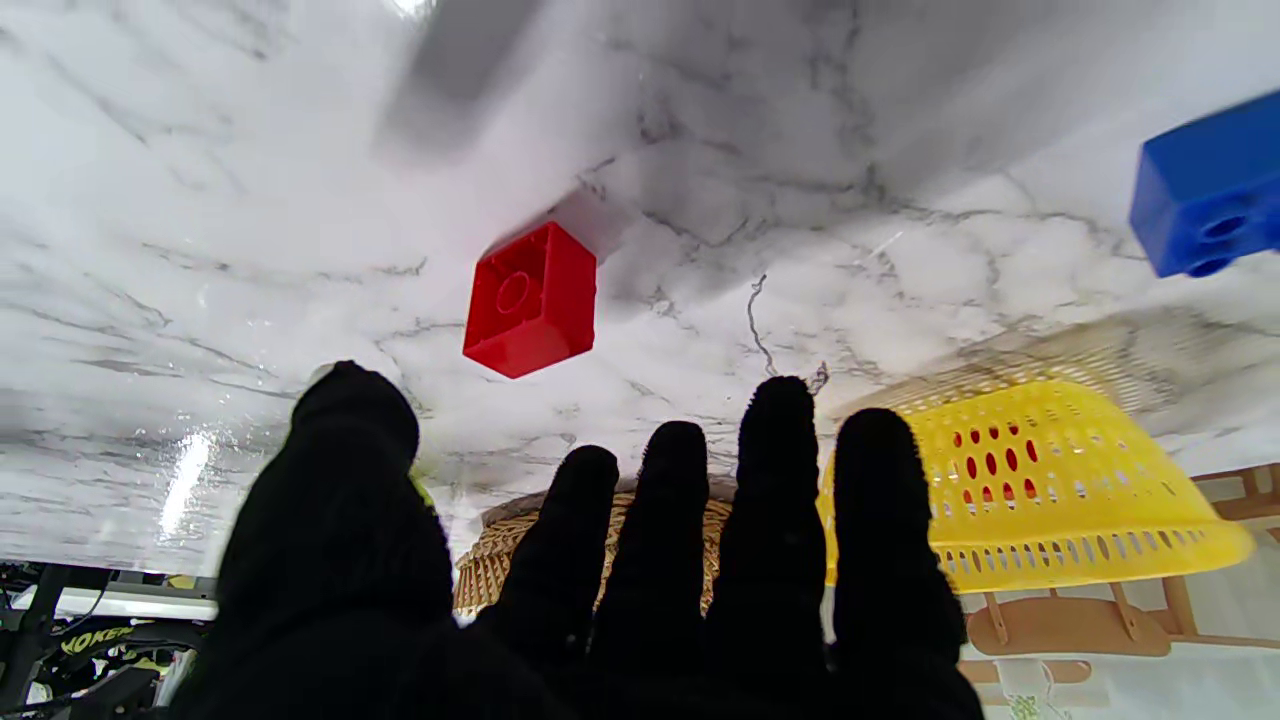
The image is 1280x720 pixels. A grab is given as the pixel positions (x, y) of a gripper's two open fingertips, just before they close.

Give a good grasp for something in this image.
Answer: [[424, 283], [642, 285]]

